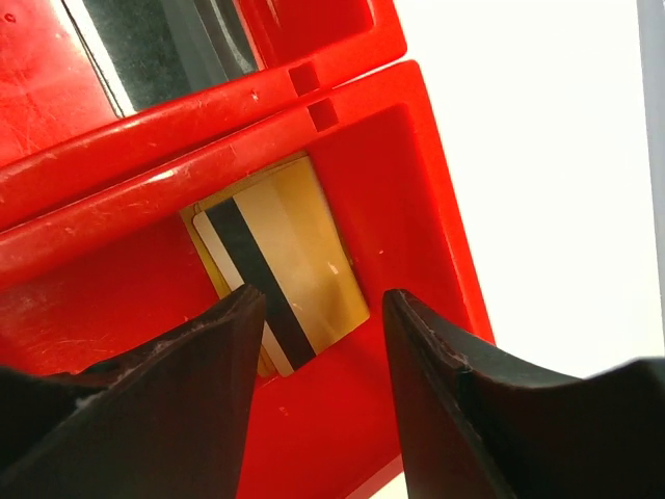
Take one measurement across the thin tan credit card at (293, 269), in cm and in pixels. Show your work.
Physical span ≈ 8.3 cm
Edge pixels: (248, 187), (333, 342)
Span in pixels = sqrt((333 - 248)^2 + (342 - 187)^2) = 177 px
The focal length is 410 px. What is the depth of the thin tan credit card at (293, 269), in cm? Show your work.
Distance = focal length * physical span / span in pixels = 410 * 8.3 / 177 = 19.2 cm
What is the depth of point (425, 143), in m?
0.119
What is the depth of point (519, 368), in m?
0.076
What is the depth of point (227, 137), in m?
0.097
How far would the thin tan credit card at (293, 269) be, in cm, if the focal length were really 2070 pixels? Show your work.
Distance = focal length * physical span / span in pixels = 2070 * 8.3 / 177 = 97.1 cm
